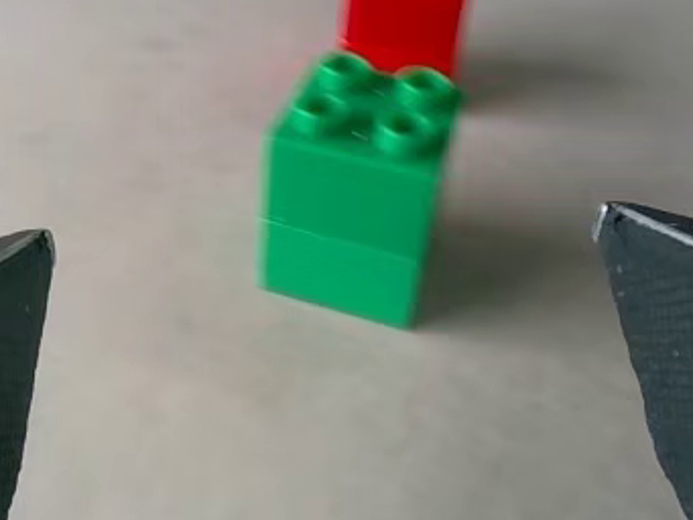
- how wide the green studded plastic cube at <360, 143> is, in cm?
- 3.2 centimetres.
